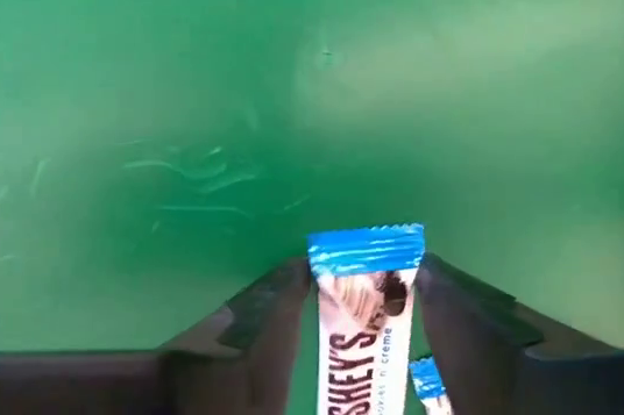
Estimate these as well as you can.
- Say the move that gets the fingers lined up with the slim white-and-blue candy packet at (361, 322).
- 1mm left and 5mm down to line up with the slim white-and-blue candy packet at (361, 322).
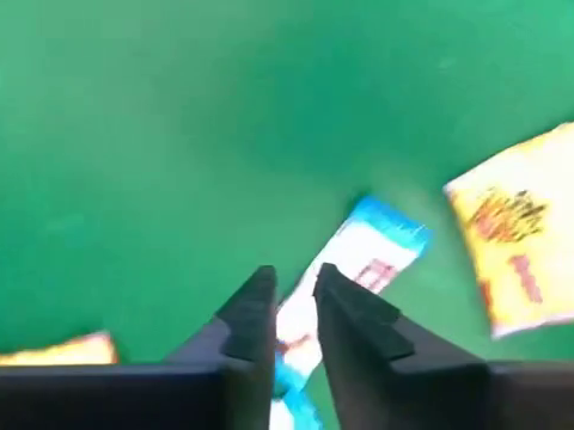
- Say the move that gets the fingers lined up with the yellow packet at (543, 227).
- 90mm right and 3mm up to line up with the yellow packet at (543, 227).
